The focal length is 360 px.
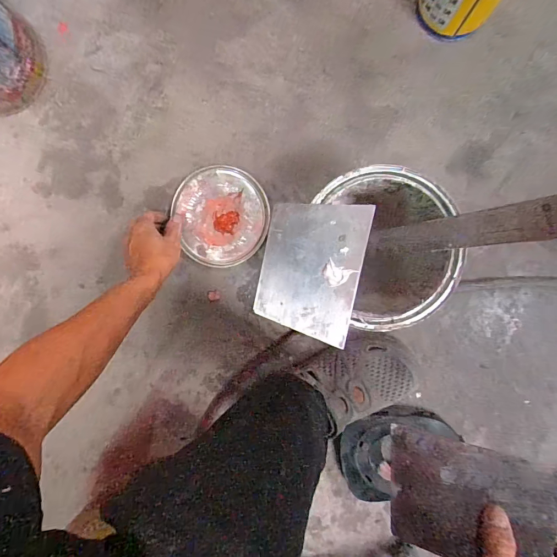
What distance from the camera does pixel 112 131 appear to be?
1.911 feet

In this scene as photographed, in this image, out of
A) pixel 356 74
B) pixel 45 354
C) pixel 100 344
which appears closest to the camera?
pixel 45 354

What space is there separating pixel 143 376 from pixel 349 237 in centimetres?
44.7

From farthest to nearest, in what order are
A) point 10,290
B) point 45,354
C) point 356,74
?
point 10,290
point 356,74
point 45,354

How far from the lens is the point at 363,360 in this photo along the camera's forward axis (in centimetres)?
54.0

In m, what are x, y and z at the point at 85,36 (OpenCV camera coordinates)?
(-0.307, -0.385, 0.576)

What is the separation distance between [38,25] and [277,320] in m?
0.615

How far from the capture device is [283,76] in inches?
21.84

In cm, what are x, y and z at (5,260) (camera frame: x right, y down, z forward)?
(-46.0, -3.1, 61.0)

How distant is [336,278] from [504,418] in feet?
1.526

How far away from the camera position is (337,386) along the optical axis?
0.525 metres

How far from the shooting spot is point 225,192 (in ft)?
1.856

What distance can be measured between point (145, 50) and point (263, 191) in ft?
0.958

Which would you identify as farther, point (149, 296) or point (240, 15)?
point (240, 15)

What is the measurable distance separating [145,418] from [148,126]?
1.587ft

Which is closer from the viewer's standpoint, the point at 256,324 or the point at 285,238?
the point at 285,238

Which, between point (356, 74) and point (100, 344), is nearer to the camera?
point (100, 344)

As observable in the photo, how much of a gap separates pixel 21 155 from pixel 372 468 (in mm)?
745

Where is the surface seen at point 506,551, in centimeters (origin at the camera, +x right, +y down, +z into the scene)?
(17.9, 21.5, 28.5)

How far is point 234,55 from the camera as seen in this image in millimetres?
559

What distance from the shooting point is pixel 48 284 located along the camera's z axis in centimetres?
61.3

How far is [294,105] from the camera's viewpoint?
55.5cm

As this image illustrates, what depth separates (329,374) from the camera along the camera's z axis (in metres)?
0.533
